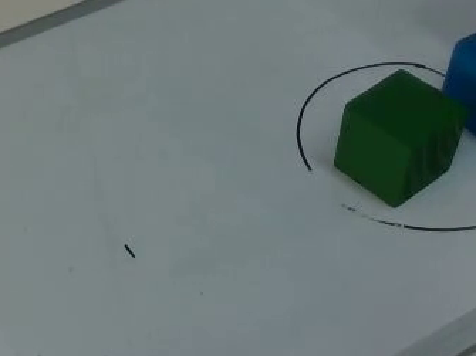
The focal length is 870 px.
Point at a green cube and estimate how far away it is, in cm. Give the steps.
Location: (399, 134)
Opposite edges: (365, 186), (430, 86)
Size in pixels = sqrt((430 - 365)**2 + (186 - 86)**2) = 119 px
True size ~ 6.6 cm
Depth = focal length * true size / size in pixels = 870 * 6.6 / 119 = 48.3 cm
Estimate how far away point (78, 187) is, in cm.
54.1
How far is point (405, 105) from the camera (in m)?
0.50
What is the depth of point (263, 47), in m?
0.62
